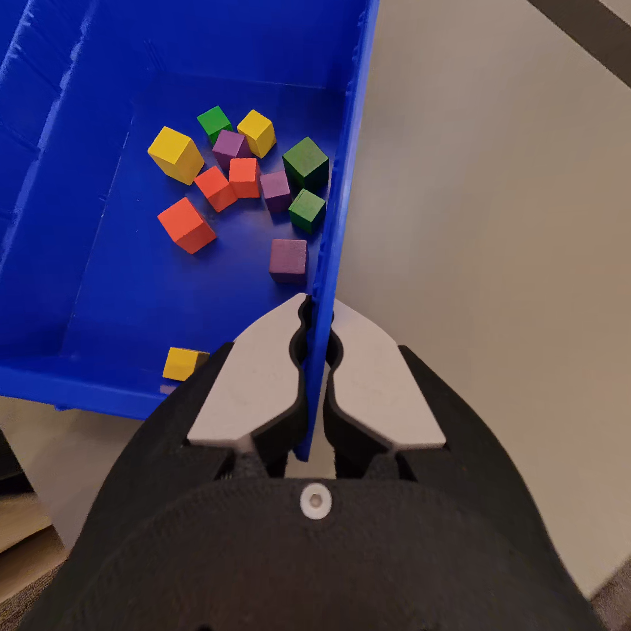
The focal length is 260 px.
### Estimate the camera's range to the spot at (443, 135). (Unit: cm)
22.3 centimetres.

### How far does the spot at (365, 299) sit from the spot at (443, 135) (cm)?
15.6 centimetres.

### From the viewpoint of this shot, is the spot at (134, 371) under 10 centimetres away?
No.

